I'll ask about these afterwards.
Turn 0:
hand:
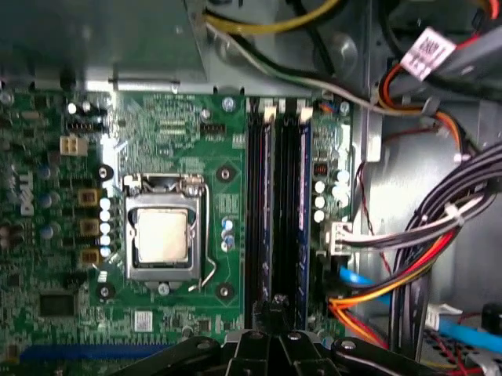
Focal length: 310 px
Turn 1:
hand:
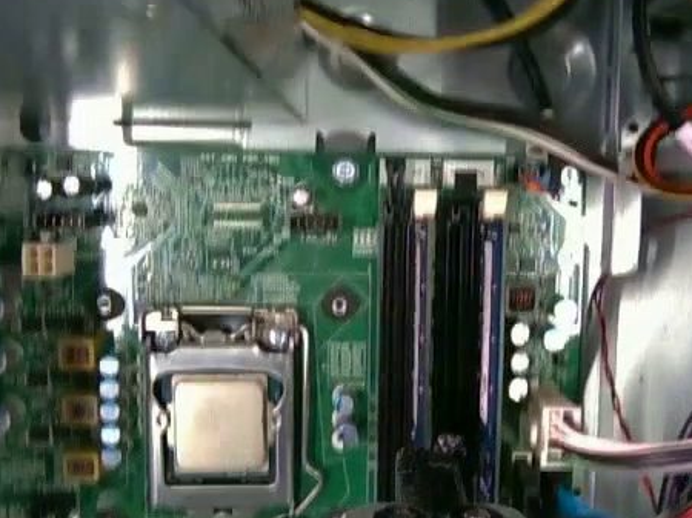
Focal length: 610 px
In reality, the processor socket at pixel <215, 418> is 1.3 inches wide.
